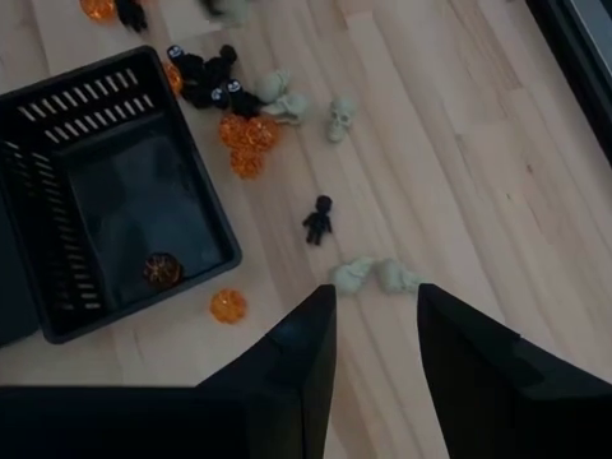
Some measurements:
How much further along its pointing direction must the tool tip go to reach the level of the translucent orange bead-like pumpkin at x=227, y=305 in mm? No need to be exact. Tell me briefly.
Estimated 142 millimetres.
How much further along its pointing direction must the tool tip go to reach the level of the skull at x=344, y=107 in mm? No need to be exact. Tell me briefly.
Estimated 220 millimetres.
how far to strafe and how far to raise or lower to aim at the translucent orange bead-like pumpkin at x=227, y=305
[mm] No need to be exact. Answer in a sentence.
That's 81 millimetres left and 85 millimetres down.
Which way, and how far, should the hand shift sideways to be centered on the skull at x=344, y=107 in mm? No need to be exact. Tell me briefly.
About 4 millimetres left, I think.
Give the vertical distance between the gripper's pointing direction and the skull at x=344, y=107 in the hand-mounted camera view. [mm] No need to be exact. Answer in a sentence.
That's 34 millimetres up, gripper frame.
